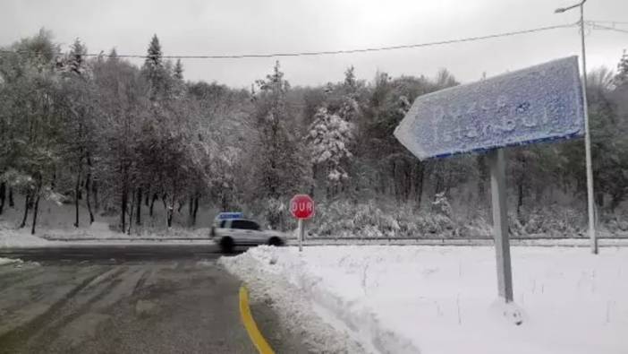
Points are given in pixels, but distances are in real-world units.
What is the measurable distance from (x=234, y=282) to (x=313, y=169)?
3815 cm

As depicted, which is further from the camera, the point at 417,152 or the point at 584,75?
the point at 584,75

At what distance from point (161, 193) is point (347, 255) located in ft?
101

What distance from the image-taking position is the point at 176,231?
39.5 m

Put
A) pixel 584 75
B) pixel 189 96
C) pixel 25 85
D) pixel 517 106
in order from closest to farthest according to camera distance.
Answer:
pixel 517 106 → pixel 584 75 → pixel 25 85 → pixel 189 96

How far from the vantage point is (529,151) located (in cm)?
4875

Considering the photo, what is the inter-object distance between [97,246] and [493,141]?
87.1 feet

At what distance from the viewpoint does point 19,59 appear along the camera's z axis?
123 ft

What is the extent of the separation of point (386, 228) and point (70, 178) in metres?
27.5

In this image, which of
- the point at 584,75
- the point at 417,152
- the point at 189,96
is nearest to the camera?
the point at 417,152

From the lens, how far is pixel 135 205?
50.8 meters

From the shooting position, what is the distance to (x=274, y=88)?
143 feet

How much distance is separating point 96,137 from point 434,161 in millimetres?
30115

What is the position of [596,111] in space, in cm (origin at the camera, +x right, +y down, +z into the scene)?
(2773, -642, 4900)

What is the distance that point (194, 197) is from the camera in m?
47.6

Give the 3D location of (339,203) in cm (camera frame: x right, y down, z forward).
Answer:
(208, 219, 4072)

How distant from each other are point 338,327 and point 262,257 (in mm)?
9213

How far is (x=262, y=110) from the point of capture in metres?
42.7

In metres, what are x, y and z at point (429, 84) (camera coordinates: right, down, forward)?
(11.70, -9.31, 50.38)

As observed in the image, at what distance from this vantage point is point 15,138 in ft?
112

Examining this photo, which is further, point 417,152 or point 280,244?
point 280,244

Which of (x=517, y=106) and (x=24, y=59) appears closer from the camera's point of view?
(x=517, y=106)

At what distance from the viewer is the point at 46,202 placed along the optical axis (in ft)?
154
